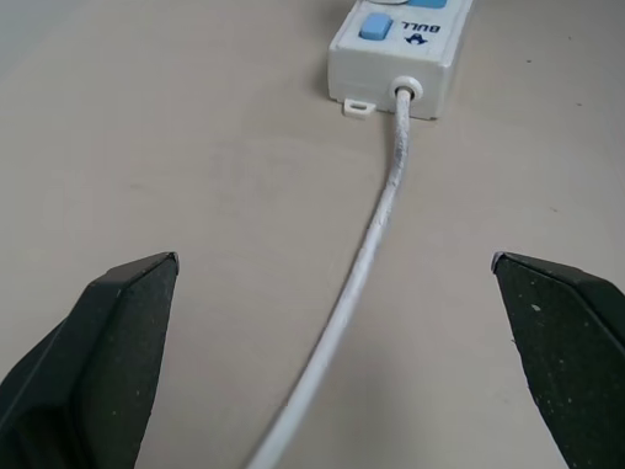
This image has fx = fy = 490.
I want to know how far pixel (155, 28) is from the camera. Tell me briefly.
Pixel (155, 28) appears at a camera distance of 30 centimeters.

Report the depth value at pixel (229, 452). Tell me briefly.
Seen from the camera, pixel (229, 452) lies at a depth of 15 centimeters.

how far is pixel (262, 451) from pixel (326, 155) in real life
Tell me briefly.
Measured point to point, pixel (326, 155) and pixel (262, 451) are 13 centimeters apart.

